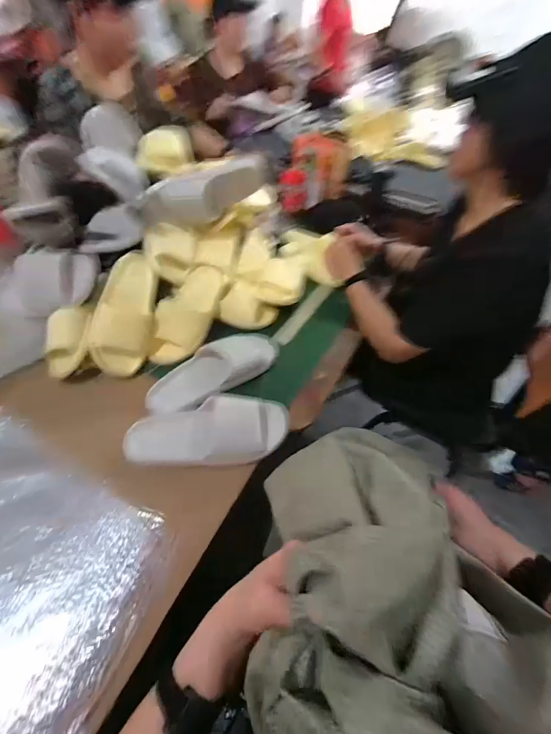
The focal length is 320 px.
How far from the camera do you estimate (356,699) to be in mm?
179

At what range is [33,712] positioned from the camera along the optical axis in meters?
0.342

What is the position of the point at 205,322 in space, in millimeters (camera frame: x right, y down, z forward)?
(-158, -102, 726)

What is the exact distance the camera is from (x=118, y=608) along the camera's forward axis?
16.20 inches

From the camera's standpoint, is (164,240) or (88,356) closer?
(88,356)

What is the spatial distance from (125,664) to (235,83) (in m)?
2.379

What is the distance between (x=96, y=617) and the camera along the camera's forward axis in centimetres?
40.1

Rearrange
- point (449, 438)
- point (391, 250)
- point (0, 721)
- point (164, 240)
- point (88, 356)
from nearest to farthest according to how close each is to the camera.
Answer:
point (0, 721), point (88, 356), point (164, 240), point (391, 250), point (449, 438)

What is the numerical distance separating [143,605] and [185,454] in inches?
8.05

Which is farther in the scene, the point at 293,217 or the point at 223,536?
the point at 293,217

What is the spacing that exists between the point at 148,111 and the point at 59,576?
1.508 metres

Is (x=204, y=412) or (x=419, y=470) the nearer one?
(x=419, y=470)

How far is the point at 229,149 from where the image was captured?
4.206ft

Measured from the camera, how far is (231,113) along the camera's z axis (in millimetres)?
1511

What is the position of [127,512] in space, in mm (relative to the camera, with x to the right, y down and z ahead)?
(-220, 217, 476)

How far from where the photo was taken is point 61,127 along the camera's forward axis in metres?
1.020

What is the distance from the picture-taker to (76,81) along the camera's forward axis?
40.56 inches

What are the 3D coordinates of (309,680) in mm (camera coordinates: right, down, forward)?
(22, 205, 209)

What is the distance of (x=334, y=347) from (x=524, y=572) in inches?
19.72

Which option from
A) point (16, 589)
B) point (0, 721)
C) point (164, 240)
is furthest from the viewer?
point (164, 240)

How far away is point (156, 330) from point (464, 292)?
96.0 centimetres

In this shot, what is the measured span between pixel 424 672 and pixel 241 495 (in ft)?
1.182

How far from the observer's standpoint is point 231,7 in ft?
5.386
